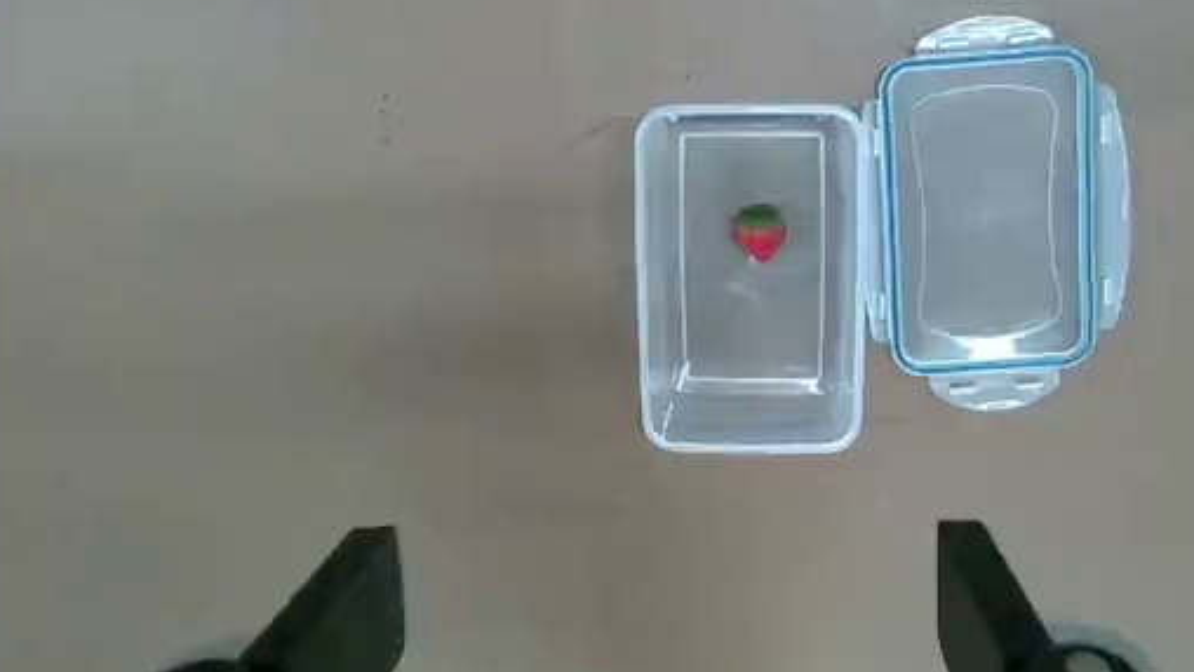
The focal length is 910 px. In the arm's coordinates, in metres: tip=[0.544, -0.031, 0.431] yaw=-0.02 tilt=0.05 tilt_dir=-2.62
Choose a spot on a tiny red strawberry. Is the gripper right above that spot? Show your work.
Tiny red strawberry: pixel (760, 233)
Spot straight below the gripper: (746, 201)
Gap right in the picture ≈ 0.009 m
Gap up in the picture ≈ -0.017 m
Picture right, in the arm's axes = (cos(yaw), sin(yaw)) = (cos(-0.02), sin(-0.02)) = (1.000, -0.020)
Picture up, in the arm's axes = (-sin(yaw), cos(yaw)) = (0.020, 1.000)
Move = gap right * picture right + gap up * picture up = 0.009 * (1.000, -0.020) + (-0.017) * (0.020, 1.000) = (0.009, -0.017) m
Goal = tip + move = (0.544, -0.031) + (0.009, -0.017) = (0.553, -0.048) m
Length of the move = sqrt(0.009^2 + (-0.017)^2) = 0.019 m
Lined up (within 0.02 m)? 0.019 < 0.02, so yes
